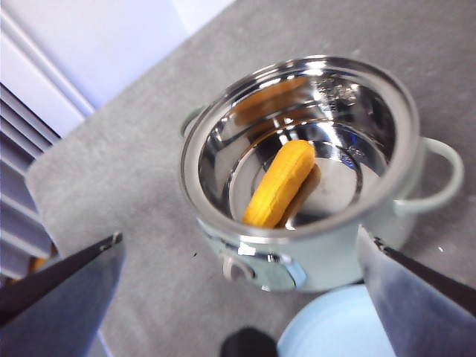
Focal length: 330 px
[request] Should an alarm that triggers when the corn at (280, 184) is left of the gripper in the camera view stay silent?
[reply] yes
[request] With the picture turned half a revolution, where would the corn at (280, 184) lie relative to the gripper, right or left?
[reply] left
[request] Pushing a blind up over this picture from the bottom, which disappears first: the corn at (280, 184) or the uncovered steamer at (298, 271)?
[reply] the uncovered steamer
